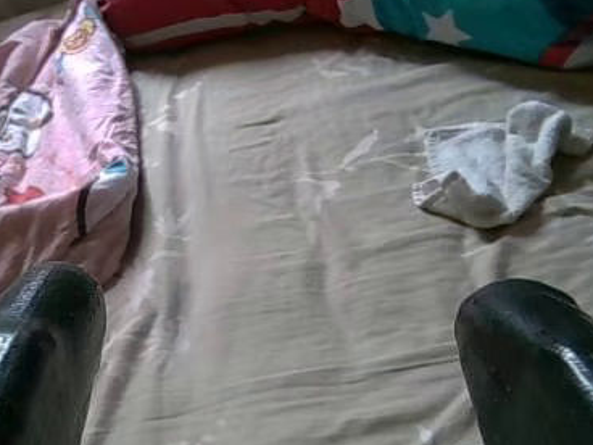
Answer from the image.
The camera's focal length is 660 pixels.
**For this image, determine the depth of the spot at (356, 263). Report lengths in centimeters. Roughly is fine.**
66 cm

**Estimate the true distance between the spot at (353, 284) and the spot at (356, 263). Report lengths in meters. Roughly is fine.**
0.03 m

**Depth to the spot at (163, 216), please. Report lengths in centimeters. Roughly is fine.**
77 cm

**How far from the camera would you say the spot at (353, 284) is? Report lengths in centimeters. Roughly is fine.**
64 cm

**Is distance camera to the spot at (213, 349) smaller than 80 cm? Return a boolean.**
true

